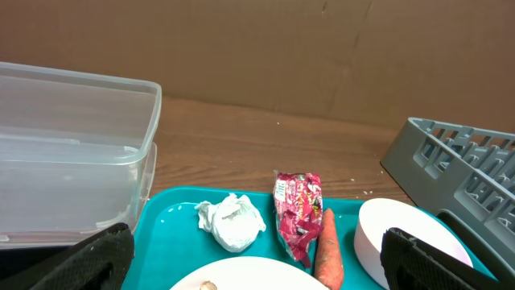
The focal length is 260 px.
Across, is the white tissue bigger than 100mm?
No.
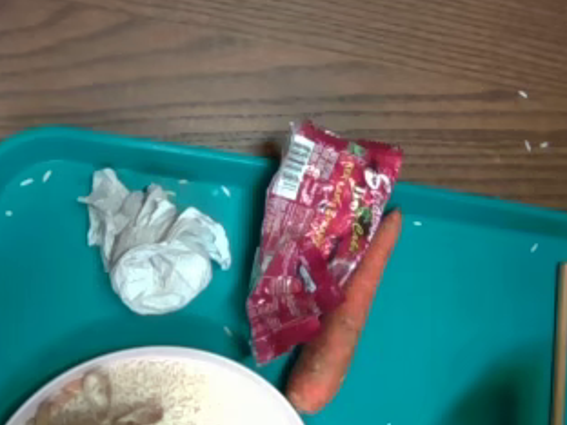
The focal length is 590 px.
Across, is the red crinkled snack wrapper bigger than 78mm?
No.
